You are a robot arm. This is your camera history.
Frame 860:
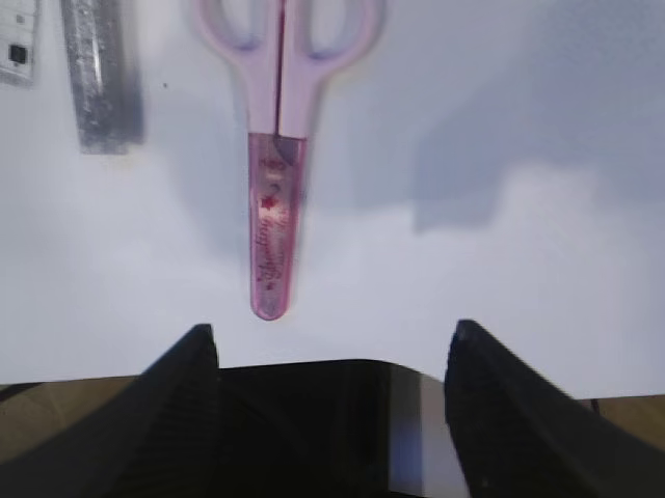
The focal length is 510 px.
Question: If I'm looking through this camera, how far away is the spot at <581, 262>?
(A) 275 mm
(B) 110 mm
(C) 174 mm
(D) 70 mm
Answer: C

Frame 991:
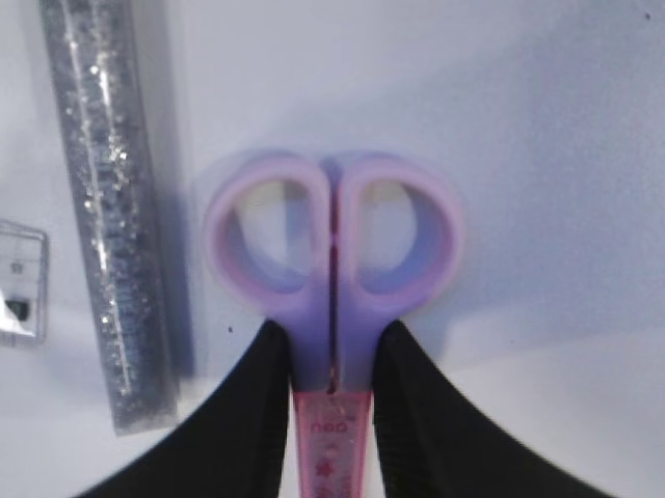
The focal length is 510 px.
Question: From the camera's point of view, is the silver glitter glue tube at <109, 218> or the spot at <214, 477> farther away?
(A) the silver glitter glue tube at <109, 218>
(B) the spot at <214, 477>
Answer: A

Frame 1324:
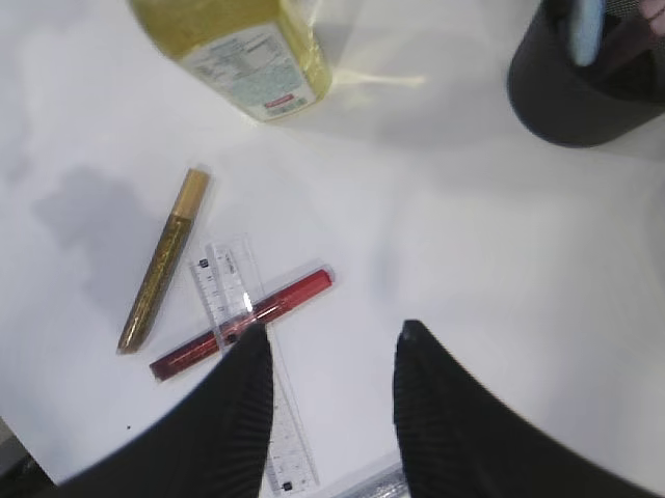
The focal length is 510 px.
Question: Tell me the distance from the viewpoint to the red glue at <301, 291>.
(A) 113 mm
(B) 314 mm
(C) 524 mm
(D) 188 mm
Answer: B

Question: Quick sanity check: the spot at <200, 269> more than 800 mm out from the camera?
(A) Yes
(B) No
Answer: B

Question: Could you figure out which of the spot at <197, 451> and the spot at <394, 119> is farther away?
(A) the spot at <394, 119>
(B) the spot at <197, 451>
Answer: A

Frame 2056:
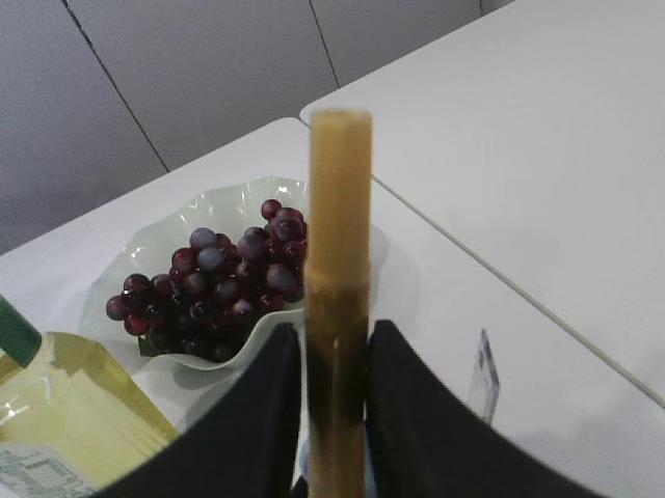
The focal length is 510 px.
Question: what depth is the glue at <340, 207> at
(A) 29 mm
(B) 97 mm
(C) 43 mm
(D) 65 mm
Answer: B

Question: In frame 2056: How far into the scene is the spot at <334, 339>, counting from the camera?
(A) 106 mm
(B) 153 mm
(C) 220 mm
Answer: A

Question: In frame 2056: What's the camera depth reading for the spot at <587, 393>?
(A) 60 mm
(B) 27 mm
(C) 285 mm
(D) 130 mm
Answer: C

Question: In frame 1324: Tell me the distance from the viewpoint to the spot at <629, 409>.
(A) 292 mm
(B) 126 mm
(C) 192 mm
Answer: A

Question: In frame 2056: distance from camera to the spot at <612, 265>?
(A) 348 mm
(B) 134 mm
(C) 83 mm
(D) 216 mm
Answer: A

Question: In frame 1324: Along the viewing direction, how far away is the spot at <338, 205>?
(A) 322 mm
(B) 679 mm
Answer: A

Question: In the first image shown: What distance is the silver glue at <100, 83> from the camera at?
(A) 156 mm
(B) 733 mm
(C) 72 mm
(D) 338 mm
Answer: A

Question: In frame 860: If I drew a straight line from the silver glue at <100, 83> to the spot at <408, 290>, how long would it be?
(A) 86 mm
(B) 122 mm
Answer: B

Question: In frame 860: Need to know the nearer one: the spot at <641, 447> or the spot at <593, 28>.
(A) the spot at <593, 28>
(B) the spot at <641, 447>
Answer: B

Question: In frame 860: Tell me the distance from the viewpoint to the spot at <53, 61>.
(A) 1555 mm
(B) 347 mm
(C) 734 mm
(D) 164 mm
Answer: D

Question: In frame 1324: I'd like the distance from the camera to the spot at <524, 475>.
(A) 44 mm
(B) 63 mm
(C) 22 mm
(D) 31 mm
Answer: B

